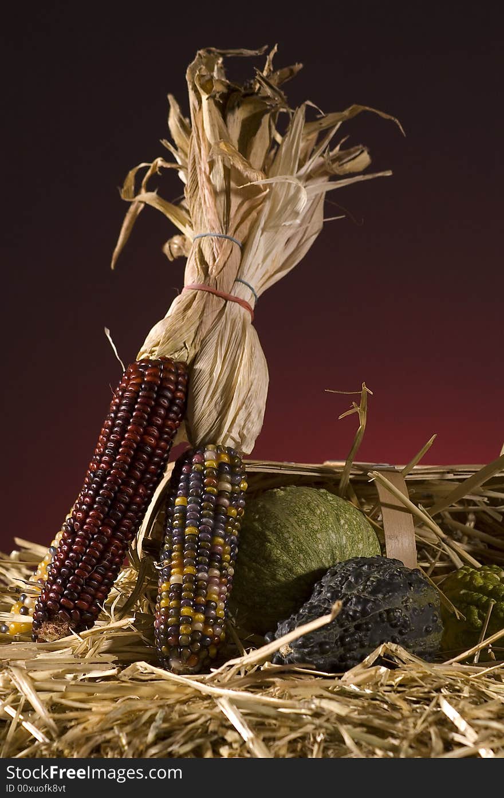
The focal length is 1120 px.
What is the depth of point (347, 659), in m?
0.58
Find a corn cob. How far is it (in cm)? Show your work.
Pixel: (113, 496)
Endpoints: (53, 637), (168, 360)
Size in the image = √((168 − 53)² + (637 − 360)²) = 300 px
Physical size ≈ 17.2 cm
Distance from the camera = focal length × physical size / size in the image = 1120 × 17.2 / 300 = 64.2 cm
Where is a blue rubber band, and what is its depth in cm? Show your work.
Pixel: (217, 237)
Endpoints: (195, 235), (241, 242)
Size in the image = √((241 − 195)² + (242 − 235)²) = 47 px
Physical size ≈ 2.8 cm
Distance from the camera = focal length × physical size / size in the image = 1120 × 2.8 / 47 = 66.7 cm
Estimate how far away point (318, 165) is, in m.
0.73
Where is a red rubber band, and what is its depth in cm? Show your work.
Pixel: (220, 294)
Endpoints: (184, 286), (253, 310)
Size in the image = √((253 − 184)² + (310 − 286)²) = 73 px
Physical size ≈ 4.4 cm
Distance from the camera = focal length × physical size / size in the image = 1120 × 4.4 / 73 = 67.5 cm
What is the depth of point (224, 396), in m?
0.66
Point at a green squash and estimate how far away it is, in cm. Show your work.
Pixel: (292, 551)
Endpoints: (233, 610), (343, 499)
Size in the image = √((343 − 233)² + (610 − 499)²) = 156 px
Physical size ≈ 9.1 cm
Distance from the camera = focal length × physical size / size in the image = 1120 × 9.1 / 156 = 65.3 cm
